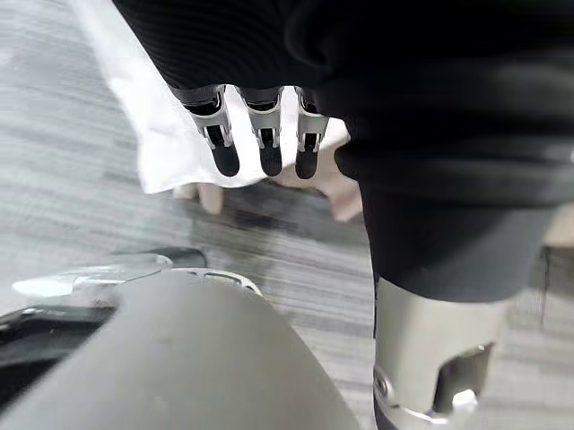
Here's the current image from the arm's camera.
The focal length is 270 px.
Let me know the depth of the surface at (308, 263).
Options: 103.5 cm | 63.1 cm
63.1 cm

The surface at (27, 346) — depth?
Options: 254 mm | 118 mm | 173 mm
173 mm

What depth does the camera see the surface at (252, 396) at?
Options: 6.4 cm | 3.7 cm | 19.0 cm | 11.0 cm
11.0 cm

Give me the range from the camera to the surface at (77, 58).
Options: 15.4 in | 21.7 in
21.7 in

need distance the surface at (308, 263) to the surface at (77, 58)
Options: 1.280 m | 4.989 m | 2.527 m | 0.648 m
0.648 m

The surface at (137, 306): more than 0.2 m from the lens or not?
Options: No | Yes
No

